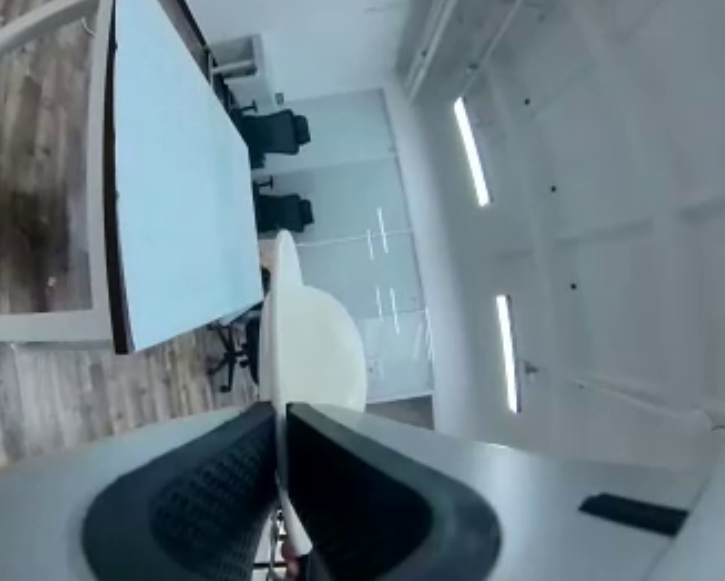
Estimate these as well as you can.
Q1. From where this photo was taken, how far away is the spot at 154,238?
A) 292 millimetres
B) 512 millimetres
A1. B

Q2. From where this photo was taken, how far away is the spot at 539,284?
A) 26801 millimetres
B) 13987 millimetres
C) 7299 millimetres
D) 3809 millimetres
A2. D

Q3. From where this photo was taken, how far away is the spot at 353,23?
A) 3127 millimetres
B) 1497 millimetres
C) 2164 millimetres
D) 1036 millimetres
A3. A

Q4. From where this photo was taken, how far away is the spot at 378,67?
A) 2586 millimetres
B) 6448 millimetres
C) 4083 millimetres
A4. C

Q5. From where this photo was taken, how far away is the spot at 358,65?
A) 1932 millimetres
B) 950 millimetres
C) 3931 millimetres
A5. C

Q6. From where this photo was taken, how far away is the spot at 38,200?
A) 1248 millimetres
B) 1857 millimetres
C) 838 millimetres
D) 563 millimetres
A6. C

